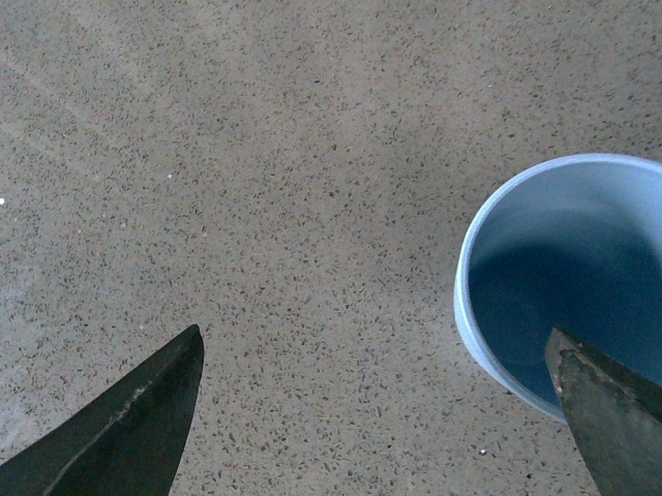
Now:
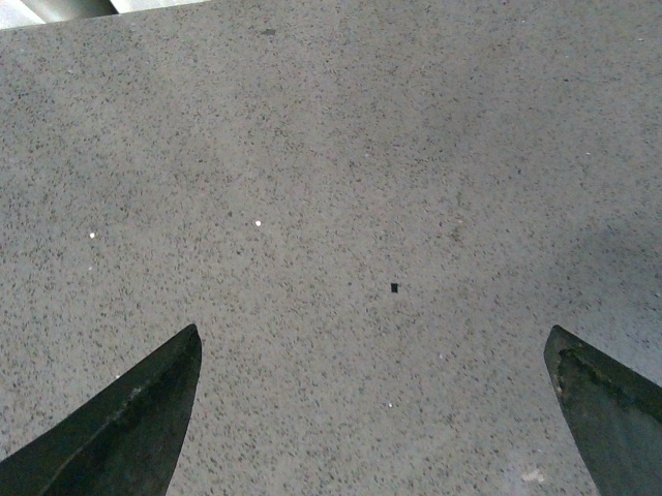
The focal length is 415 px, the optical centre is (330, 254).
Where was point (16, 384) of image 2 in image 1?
[67, 281]
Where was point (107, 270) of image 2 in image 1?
[185, 183]
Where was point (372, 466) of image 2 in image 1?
out of view
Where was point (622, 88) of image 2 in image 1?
out of view
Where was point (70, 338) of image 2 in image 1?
[129, 247]
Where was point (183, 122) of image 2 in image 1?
[311, 38]
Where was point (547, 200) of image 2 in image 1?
out of view
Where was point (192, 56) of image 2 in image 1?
out of view
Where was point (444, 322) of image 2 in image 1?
hidden
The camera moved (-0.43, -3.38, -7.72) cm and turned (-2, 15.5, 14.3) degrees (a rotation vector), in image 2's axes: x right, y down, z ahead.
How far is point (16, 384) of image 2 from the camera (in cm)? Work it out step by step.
Same point in image 1: (67, 281)
Lens distortion: small
With the camera's turn undone = (67, 281) rotated by (2, -15.5, -14.3) degrees = (-107, 368)
Disparity in x = -107 − 16 = -123 px
Pixels from centre = -107 − 330 = -437 px
Depth = (focal length × move right − pixels from centre × move ahead) / disparity = (415 × (-0.43) − (-437) × (-7.72)) / (-123) = (-178.45 − 3373.64) / (-123) = -3552.09 / (-123) = 28.9 cm
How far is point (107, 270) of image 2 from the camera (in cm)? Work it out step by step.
Same point in image 1: (185, 183)
Lens distortion: small
With the camera's turn undone = (185, 183) rotated by (2, -15.5, -14.3) degrees = (24, 216)
Disparity in x = 24 − 107 = -83 px
Pixels from centre = 24 − 330 = -306 px
Depth = (focal length × move right − pixels from centre × move ahead) / disparity = (415 × (-0.43) − (-306) × (-7.72)) / (-83) = (-178.45 − 2362.32) / (-83) = -2540.77 / (-83) = 30.6 cm
